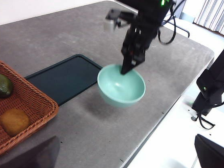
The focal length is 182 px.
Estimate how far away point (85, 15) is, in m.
1.016
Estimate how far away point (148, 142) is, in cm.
51.7
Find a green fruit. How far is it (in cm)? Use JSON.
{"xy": [3, 85], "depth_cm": 48.5}
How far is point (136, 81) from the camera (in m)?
0.527
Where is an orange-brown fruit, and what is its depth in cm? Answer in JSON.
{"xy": [14, 121], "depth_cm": 42.0}
